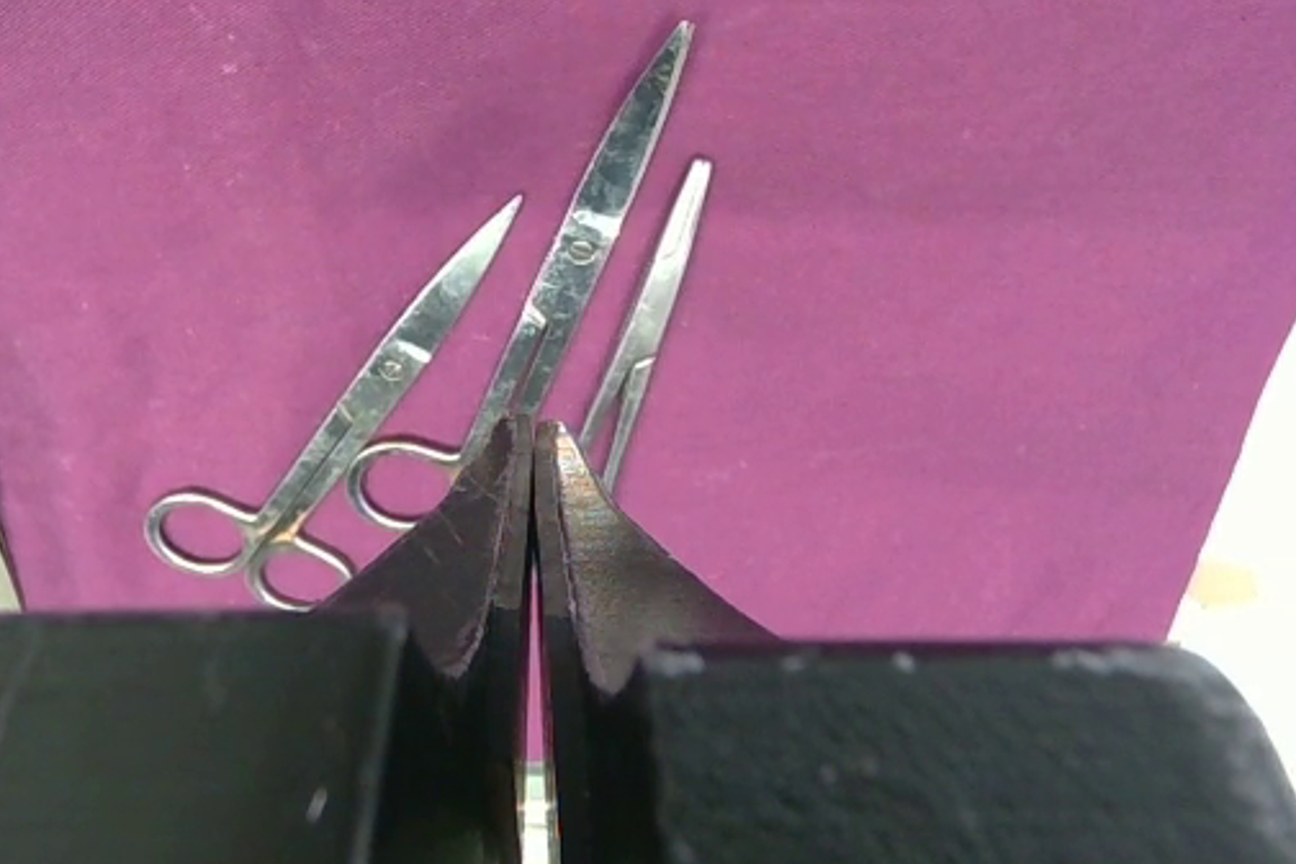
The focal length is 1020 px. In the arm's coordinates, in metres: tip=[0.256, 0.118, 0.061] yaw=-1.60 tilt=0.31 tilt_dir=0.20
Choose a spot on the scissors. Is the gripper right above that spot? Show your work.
Scissors: at (268, 525)
Spot straight below the gripper: (555, 268)
Offset right in the picture ≈ -0.068 m
Offset up in the picture ≈ -0.075 m
Picture right, in the arm's axes = (cos(yaw), sin(yaw)) = (cos(-1.60), sin(-1.60)) = (-0.029, -1.000)
Picture up, in the arm's axes = (-sin(yaw), cos(yaw)) = (1.000, -0.029)
Move = offset right × picture right + offset up × picture up = -0.068 × (-0.029, -1.000) + (-0.075) × (1.000, -0.029) = (-0.073, 0.070) m
Goal = tip + move = (0.256, 0.118) + (-0.073, 0.070) = (0.183, 0.188) m
Length of the move = √((-0.073)² + 0.070²) = 0.101 m
Lined up (within 0.02 m)? 0.101 ≥ 0.02, so no
